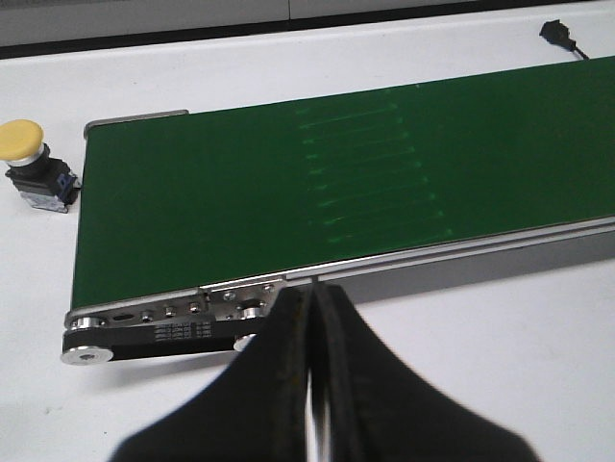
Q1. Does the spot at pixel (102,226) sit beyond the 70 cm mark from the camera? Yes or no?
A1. no

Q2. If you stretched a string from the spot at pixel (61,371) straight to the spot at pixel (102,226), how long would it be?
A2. 10.7 cm

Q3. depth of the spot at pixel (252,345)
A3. 8.3 cm

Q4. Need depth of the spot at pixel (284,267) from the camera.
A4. 29.6 cm

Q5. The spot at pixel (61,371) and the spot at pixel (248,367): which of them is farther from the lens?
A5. the spot at pixel (61,371)

